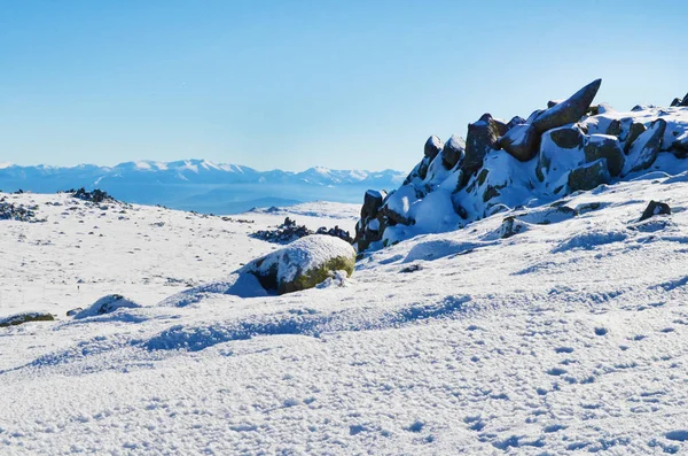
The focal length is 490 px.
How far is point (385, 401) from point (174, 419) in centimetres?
169

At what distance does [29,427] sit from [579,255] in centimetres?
709

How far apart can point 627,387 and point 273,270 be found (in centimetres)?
729

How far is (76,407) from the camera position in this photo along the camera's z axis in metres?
4.38

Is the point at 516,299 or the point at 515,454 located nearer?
the point at 515,454

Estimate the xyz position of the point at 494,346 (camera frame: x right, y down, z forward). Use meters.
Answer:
(1.40, 1.09, 4.56)

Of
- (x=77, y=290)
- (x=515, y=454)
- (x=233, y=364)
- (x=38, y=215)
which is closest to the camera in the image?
(x=515, y=454)

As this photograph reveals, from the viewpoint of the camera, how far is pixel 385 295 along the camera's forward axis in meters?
7.01

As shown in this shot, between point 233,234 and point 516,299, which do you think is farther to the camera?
point 233,234

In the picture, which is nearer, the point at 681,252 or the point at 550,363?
the point at 550,363

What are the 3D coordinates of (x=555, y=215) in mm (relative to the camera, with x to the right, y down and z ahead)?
(5328, -318, 12406)

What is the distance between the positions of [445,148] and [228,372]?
1779cm

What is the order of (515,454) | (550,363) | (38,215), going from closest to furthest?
(515,454) < (550,363) < (38,215)

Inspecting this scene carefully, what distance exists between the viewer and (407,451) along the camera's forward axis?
3236 millimetres

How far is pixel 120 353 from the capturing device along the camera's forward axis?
19.6ft

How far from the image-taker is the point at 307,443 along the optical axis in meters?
3.45

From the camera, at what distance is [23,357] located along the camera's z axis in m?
6.54

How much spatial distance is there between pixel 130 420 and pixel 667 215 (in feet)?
29.4

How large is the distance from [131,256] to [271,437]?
2206 cm

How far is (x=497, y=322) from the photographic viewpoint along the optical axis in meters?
5.12

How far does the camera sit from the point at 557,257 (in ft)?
24.7

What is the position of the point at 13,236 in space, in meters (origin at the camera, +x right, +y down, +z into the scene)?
(-16.60, 0.40, 24.72)

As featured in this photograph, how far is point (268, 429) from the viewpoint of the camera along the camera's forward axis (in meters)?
3.68
